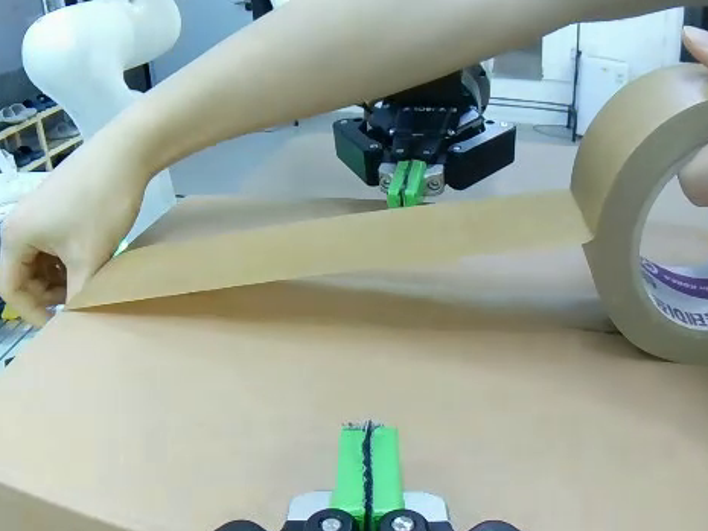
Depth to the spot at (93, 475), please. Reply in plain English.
From the lens, the spot at (93, 475) is about 6.3 in away.
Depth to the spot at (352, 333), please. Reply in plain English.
From the lens, the spot at (352, 333) is about 8.7 in away.
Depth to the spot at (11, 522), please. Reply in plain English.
From the lens, the spot at (11, 522) is about 6.9 in away.
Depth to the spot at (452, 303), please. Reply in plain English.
From the lens, the spot at (452, 303) is about 9.4 in away.
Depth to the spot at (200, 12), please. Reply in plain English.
From the lens, the spot at (200, 12) is about 140.0 in away.
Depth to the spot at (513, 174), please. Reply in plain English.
From the lens, the spot at (513, 174) is about 26.2 in away.
